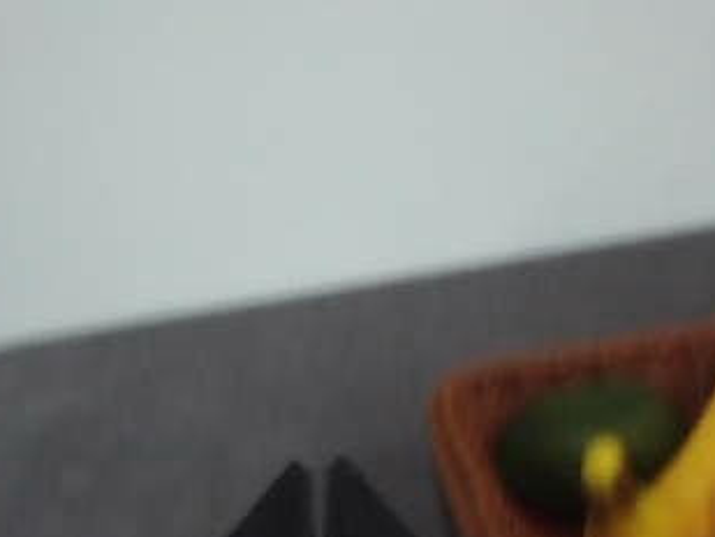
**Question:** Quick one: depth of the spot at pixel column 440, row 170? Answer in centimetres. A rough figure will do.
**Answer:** 75 cm

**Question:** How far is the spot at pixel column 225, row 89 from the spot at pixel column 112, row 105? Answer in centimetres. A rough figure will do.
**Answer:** 8 cm

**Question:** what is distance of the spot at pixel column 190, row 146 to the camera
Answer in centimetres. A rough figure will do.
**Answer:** 73 cm

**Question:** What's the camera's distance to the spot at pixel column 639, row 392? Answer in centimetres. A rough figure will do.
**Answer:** 46 cm

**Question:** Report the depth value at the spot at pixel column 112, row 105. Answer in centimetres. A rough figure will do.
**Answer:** 71 cm

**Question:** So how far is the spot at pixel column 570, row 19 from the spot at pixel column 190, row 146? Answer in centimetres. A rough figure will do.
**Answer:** 28 cm

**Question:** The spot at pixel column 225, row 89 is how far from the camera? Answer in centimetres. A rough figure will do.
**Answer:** 71 cm

